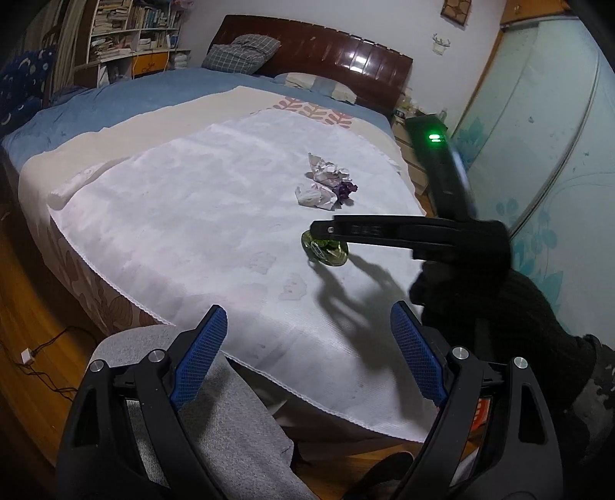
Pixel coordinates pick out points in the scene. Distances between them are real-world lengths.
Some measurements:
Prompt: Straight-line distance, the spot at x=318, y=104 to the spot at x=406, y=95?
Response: Just about 1.067 meters.

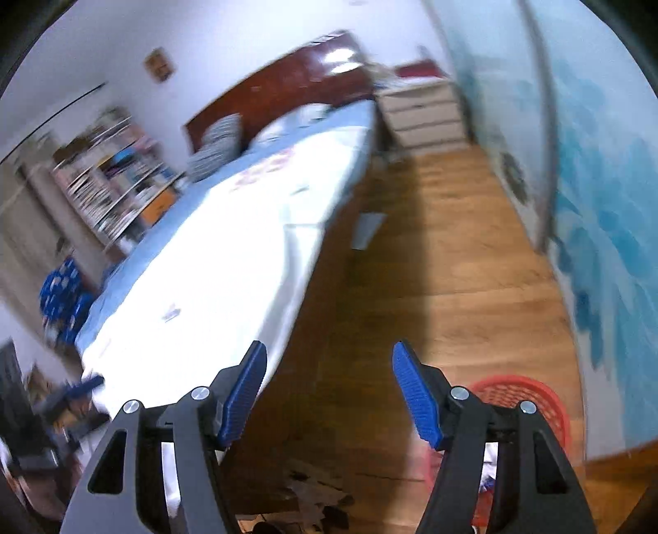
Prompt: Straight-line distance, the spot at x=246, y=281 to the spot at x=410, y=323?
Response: Just about 0.568 meters.

